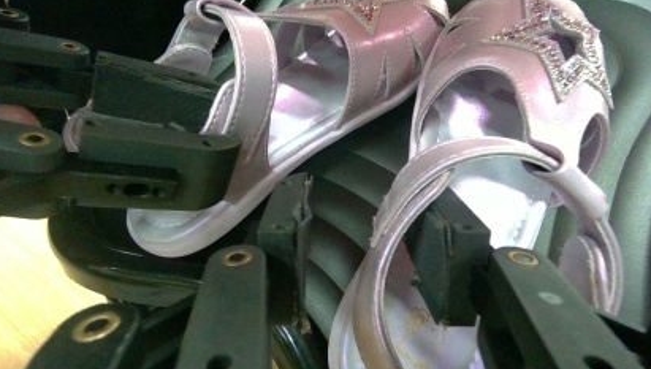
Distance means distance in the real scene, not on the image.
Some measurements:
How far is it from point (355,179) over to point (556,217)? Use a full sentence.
The segment joining point (355,179) and point (556,217) has a length of 8.4 cm.

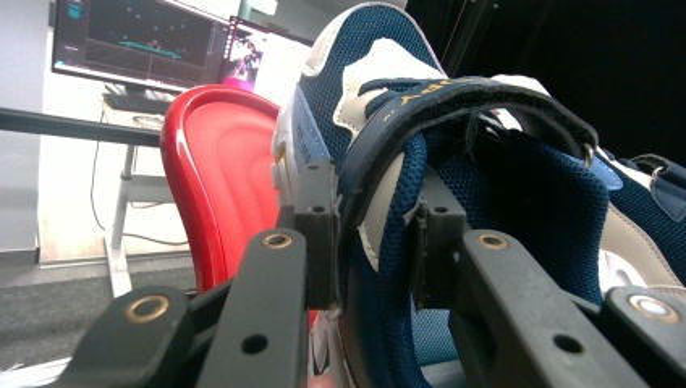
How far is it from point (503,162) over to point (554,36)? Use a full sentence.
The segment joining point (503,162) and point (554,36) has a length of 143.6 cm.

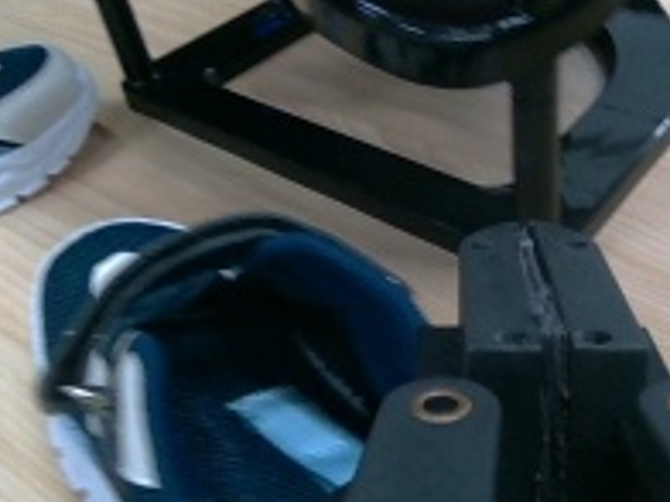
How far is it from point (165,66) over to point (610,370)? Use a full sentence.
The segment joining point (165,66) and point (610,370) has a length of 38.7 cm.

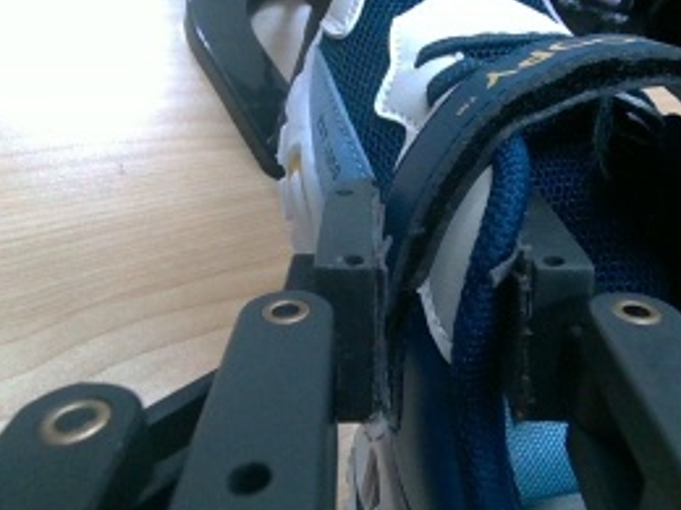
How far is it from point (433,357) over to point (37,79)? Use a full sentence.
The segment joining point (433,357) and point (37,79) has a length of 27.9 cm.

